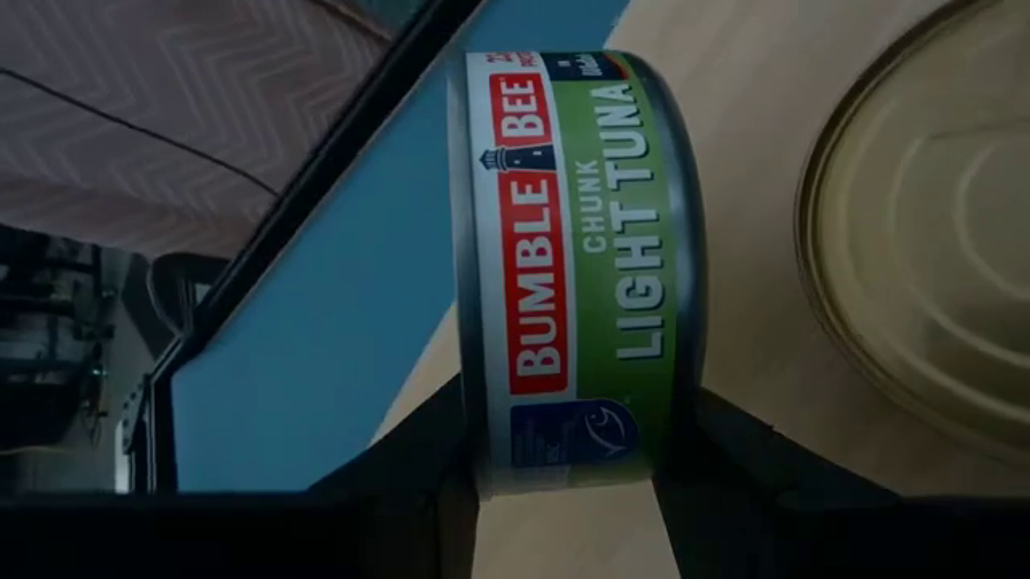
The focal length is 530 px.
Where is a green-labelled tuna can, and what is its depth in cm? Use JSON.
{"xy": [576, 195], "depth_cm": 7.4}
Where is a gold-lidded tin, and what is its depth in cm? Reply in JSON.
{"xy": [913, 203], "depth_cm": 9.6}
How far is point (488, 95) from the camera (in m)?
0.079
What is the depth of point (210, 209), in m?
1.520
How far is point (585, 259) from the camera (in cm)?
7.3
